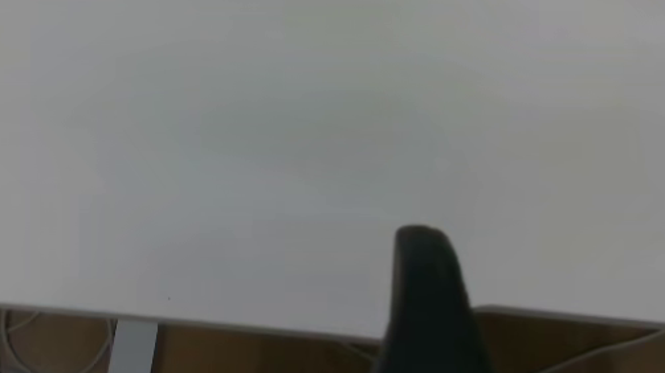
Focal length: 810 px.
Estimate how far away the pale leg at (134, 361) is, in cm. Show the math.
Actual span ≈ 7.4 cm
Edge pixels: (111, 358), (150, 364)
Span in the image = sqrt((150 - 111)^2 + (364 - 358)^2) = 39 px
Distance = focal length * actual span / span in the image = 810 * 7.4 / 39 = 153.7 cm
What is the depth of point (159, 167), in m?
0.490
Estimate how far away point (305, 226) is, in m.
0.476
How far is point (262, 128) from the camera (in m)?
0.502
